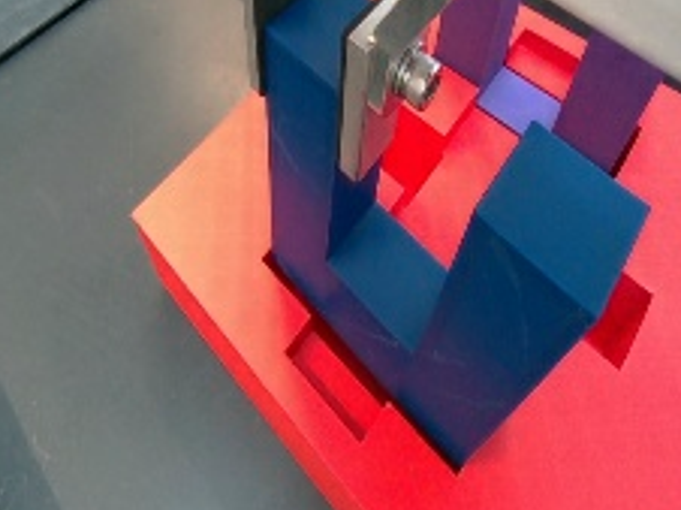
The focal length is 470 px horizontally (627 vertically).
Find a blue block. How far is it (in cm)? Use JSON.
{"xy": [540, 258], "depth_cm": 10.7}
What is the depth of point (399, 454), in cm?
17.5
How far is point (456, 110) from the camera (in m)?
0.250
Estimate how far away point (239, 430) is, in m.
0.236
